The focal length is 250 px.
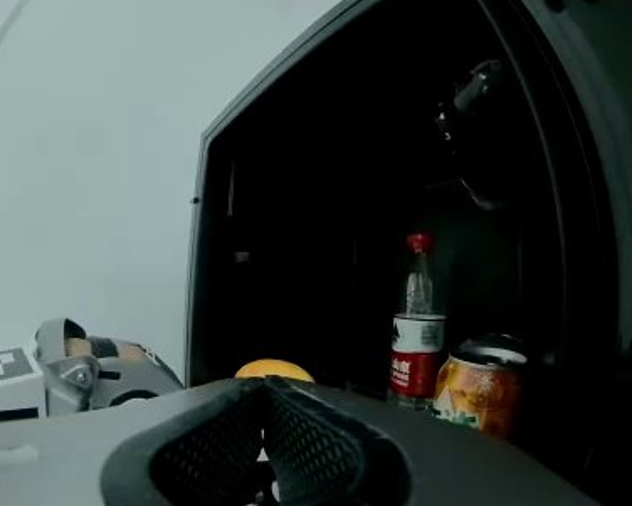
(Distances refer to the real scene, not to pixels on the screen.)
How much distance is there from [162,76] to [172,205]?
37.0cm

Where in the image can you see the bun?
(274, 372)

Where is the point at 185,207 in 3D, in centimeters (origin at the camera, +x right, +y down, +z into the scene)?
(-30.5, -11.1, 54.4)

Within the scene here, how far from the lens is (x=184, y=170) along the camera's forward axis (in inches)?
21.56

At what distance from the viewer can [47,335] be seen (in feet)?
0.363

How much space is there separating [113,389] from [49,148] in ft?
1.864

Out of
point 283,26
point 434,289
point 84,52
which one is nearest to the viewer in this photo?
point 434,289

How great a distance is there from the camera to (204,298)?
0.300 m

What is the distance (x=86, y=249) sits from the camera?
39.0 centimetres

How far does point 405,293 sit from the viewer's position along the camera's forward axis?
0.313 metres

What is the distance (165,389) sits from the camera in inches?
6.22

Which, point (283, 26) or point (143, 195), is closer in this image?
point (143, 195)

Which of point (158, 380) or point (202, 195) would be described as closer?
point (158, 380)

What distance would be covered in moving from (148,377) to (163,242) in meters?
0.434

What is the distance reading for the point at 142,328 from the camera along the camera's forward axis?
17.82 inches

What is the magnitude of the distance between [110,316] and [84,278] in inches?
3.86

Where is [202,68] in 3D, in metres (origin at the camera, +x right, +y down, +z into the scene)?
(-0.307, -0.547, 0.595)

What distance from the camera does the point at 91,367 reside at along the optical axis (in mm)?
111
